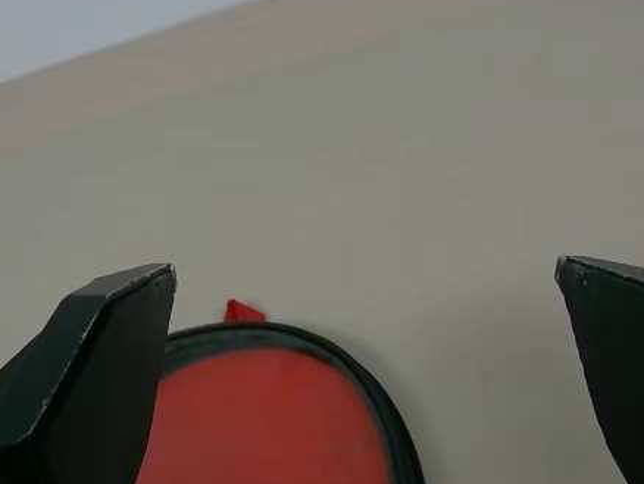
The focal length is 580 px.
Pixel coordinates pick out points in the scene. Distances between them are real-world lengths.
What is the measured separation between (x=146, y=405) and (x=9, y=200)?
0.386 m

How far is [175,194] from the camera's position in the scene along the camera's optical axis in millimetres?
355

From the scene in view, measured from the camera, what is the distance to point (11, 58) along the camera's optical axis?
2.028ft

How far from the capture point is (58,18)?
0.594m

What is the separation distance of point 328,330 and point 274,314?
0.095 feet

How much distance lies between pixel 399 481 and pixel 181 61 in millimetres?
423

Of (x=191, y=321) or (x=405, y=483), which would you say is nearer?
(x=405, y=483)

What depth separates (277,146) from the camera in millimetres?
362

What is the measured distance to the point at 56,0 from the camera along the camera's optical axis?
0.582m

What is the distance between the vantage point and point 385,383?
223 mm

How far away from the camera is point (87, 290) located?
0.255ft

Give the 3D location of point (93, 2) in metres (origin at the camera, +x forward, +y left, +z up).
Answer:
(0.586, 0.240, 0.252)

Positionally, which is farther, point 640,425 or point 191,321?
point 191,321

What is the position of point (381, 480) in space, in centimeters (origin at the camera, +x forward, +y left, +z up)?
(19.0, -1.9, -7.6)

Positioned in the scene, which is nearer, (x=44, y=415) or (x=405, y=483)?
(x=44, y=415)

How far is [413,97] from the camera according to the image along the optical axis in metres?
0.360

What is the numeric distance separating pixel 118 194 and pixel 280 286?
16.0 centimetres

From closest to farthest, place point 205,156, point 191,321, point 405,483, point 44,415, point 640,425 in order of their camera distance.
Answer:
point 44,415
point 640,425
point 405,483
point 191,321
point 205,156

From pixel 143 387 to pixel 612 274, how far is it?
71 millimetres

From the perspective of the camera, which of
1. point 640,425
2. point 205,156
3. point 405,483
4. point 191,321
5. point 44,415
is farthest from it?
point 205,156

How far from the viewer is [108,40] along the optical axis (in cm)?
61.5

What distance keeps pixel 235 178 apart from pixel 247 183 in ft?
0.036

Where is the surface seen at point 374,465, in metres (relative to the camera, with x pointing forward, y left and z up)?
(0.194, -0.017, -0.073)
